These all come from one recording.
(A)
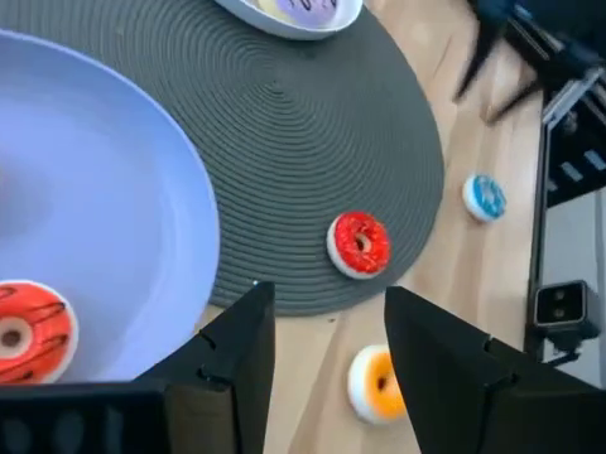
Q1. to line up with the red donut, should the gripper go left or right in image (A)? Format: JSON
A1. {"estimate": "left"}

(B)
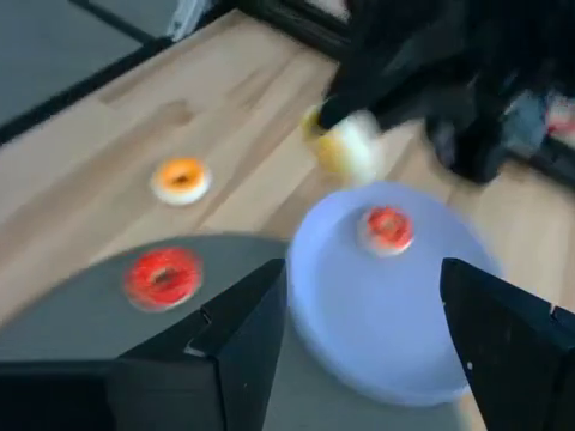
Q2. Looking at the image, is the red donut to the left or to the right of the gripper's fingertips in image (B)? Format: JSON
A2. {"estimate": "right"}

